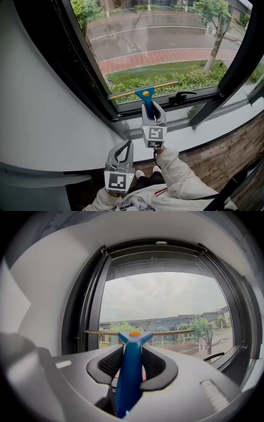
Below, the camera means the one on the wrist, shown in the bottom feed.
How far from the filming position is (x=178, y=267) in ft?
0.948

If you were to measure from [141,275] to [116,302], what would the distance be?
0.211 metres

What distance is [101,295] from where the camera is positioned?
287 mm

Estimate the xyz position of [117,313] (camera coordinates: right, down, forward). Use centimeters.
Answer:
(-7.5, -0.9, 30.0)

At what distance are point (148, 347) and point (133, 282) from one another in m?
0.331

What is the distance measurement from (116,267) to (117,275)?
3.55 inches

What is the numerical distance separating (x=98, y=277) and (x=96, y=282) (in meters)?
0.034

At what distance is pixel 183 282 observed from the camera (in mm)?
268

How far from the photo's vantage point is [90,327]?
20.0cm

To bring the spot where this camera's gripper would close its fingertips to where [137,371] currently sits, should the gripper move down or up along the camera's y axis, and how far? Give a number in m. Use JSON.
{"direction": "down", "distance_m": 0.027}

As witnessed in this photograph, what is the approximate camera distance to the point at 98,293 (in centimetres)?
26.0

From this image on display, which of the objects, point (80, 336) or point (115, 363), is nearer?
point (115, 363)

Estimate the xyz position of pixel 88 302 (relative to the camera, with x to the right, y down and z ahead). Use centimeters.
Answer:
(-16.9, -4.9, 20.2)

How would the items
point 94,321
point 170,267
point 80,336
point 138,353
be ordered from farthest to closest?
point 170,267 → point 94,321 → point 80,336 → point 138,353

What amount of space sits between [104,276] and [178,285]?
0.410 meters

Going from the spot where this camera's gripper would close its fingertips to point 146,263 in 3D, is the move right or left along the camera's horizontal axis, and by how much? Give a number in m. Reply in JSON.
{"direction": "right", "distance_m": 0.094}

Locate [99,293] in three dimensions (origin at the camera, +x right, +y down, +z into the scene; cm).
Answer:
(-15.9, -10.3, 26.6)

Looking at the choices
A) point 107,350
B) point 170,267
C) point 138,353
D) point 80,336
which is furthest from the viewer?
point 170,267

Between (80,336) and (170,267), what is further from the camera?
(170,267)

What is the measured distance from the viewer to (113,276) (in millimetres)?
360

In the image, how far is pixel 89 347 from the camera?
181 mm

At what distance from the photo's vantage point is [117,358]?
0.078 meters

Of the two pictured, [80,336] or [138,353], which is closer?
[138,353]

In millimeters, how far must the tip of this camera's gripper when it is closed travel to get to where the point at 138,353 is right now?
24

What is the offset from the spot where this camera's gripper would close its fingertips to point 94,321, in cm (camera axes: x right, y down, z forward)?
(-14.9, -2.6, 11.9)

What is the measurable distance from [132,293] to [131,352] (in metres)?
0.279

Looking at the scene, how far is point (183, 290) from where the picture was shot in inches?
10.27
